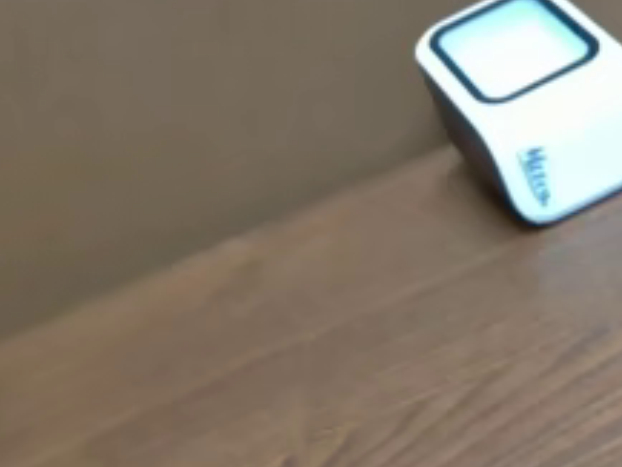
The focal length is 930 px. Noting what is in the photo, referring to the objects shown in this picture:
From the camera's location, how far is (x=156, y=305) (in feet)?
1.957

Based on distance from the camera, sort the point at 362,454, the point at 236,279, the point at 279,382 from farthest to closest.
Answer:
the point at 236,279, the point at 279,382, the point at 362,454

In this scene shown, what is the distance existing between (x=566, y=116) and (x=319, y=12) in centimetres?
19.7

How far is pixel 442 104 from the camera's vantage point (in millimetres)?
515

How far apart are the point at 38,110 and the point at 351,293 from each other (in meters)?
0.251

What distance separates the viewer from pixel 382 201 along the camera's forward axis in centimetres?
58.6

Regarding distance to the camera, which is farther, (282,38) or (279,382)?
(282,38)

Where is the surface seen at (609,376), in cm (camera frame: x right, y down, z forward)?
(11.9, 5.7, 36.2)

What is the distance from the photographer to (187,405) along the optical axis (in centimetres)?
47.7

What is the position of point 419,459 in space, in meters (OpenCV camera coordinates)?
(0.044, 0.091, 0.368)

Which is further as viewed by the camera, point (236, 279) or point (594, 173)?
point (236, 279)

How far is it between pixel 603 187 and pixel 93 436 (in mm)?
296

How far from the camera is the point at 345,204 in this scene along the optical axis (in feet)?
1.992

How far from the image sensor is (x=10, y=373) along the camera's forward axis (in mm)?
601

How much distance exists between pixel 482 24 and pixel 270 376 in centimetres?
22.8

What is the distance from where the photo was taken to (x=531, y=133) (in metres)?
0.460

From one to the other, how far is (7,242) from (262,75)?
8.38 inches

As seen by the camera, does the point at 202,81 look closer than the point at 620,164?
No

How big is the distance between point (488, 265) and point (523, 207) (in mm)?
34

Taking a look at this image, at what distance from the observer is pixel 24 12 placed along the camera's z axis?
58.7cm

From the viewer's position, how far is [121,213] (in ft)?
2.125

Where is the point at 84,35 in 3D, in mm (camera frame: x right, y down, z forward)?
(-140, -123, 595)

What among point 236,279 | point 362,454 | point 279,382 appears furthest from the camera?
point 236,279
